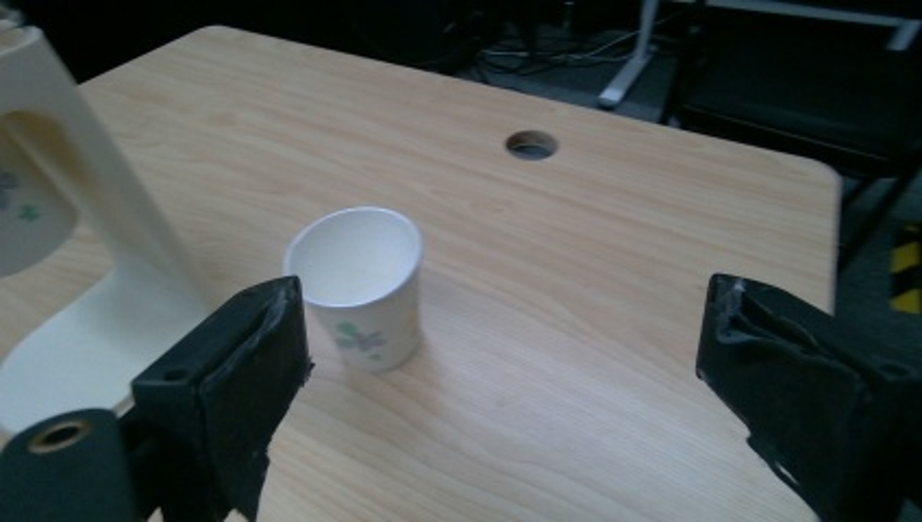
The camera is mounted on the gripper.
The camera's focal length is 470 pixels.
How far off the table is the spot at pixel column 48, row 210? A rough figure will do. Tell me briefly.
Its height is 11 cm.
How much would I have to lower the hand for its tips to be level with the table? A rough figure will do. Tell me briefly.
The tips are 17 cm up.
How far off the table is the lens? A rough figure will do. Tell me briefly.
The camera is at 26 cm.
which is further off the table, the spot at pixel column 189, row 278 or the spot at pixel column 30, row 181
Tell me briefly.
It's the spot at pixel column 30, row 181.
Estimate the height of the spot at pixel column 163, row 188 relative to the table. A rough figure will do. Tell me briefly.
It's 0 cm up.
